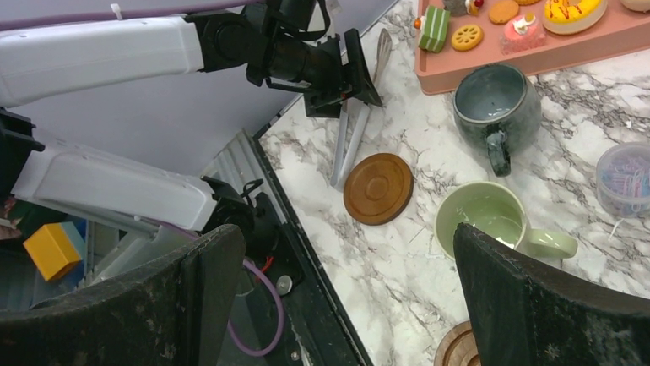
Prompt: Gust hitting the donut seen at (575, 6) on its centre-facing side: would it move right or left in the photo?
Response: right

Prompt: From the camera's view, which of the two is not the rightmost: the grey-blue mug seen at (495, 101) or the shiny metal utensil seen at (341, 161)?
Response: the shiny metal utensil

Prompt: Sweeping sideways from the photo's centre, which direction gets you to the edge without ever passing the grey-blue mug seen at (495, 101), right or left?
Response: left

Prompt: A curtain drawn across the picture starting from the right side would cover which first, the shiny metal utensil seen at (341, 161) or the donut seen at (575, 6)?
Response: the donut

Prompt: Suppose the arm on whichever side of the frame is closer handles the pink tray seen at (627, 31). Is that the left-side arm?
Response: no

